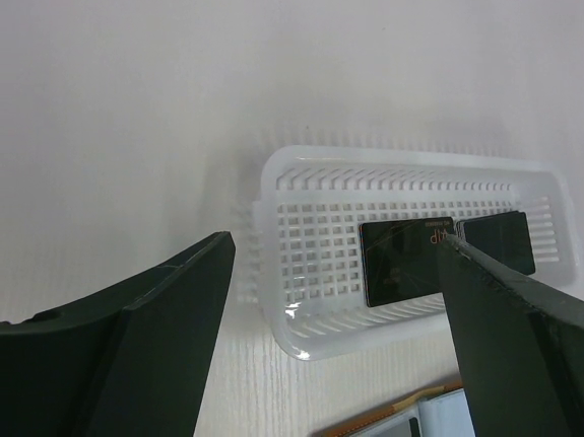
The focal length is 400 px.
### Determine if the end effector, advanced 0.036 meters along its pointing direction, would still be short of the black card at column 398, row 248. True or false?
True

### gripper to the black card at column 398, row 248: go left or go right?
I'm going with right.

